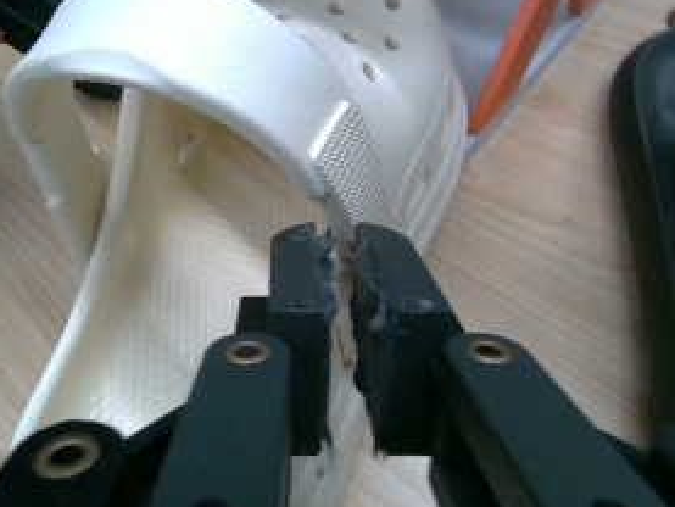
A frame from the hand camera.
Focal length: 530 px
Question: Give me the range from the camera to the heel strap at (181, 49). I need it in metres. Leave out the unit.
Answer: 0.109

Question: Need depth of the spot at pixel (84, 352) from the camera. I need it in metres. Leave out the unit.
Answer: 0.175

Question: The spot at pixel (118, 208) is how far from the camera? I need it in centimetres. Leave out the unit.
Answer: 16.5

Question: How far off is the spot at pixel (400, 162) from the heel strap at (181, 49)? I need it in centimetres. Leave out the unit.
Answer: 8.1

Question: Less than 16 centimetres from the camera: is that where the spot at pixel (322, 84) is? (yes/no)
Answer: yes

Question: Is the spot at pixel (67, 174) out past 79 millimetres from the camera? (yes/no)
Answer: yes

